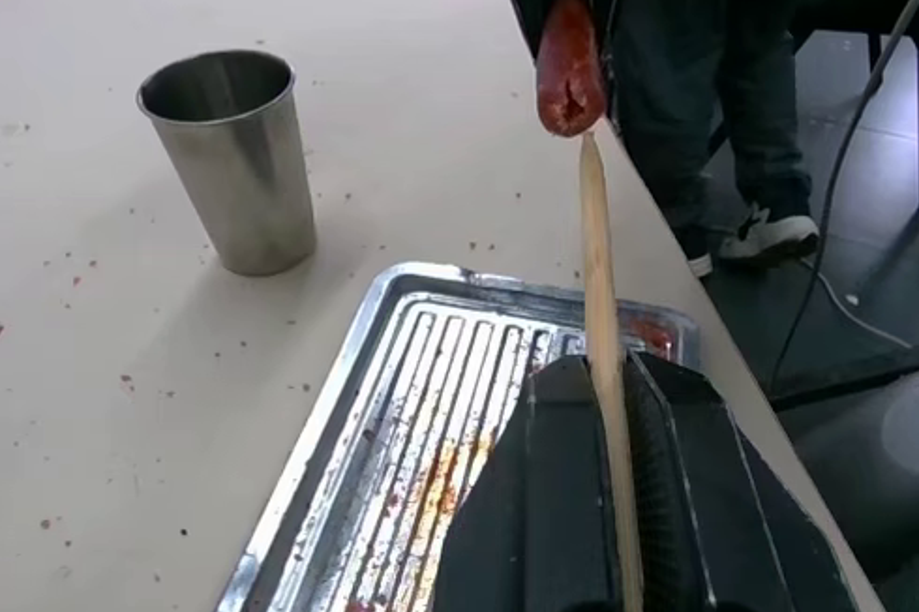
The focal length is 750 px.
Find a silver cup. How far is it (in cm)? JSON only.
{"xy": [252, 183], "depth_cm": 30.1}
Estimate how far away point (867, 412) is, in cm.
43.2
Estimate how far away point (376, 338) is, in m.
0.297
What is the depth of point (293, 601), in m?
0.216
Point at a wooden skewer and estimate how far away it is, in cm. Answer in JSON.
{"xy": [602, 342], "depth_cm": 9.9}
